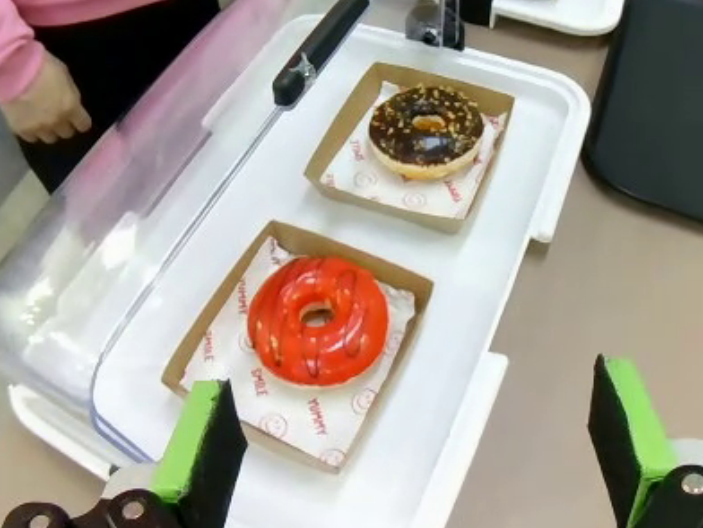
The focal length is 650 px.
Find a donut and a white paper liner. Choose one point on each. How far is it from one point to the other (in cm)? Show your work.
Donut: pixel (318, 315), depth ≈ 42.9 cm
White paper liner: pixel (318, 421), depth ≈ 40.3 cm
Difference across the image ≈ 6.6 cm
Depth difference = 42.9 - 40.3 = 2.6 cm
Straight-line distance = sqrt(difference across the image^2 + depth difference^2) = sqrt(6.6^2 + 2.6^2) = 7.1 cm
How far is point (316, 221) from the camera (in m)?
0.504
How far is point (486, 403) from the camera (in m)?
0.381
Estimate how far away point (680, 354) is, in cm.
42.2
